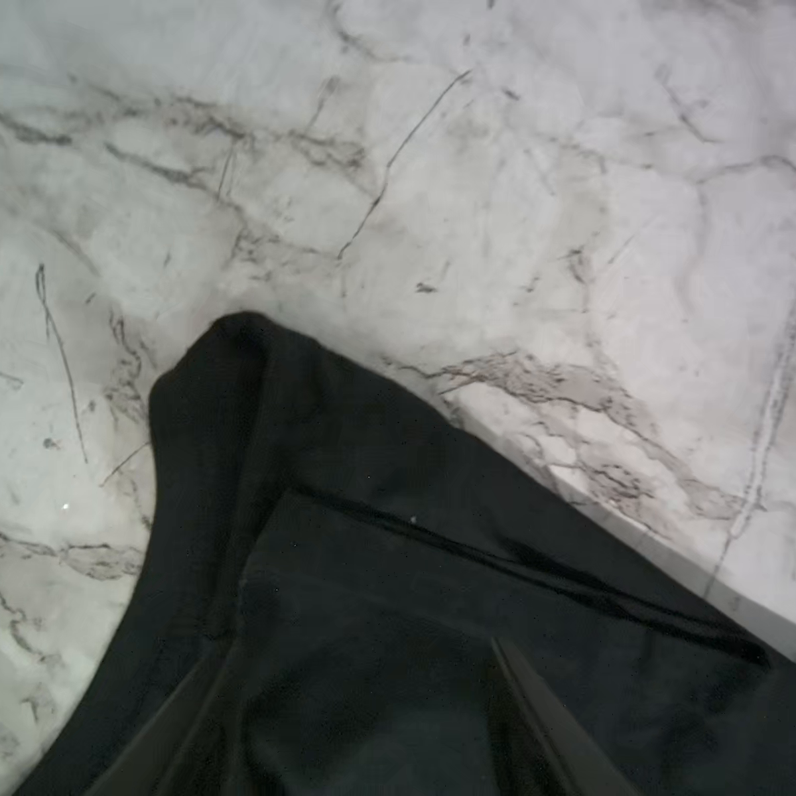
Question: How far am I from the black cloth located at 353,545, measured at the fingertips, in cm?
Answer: About 5.5 cm straight-line.

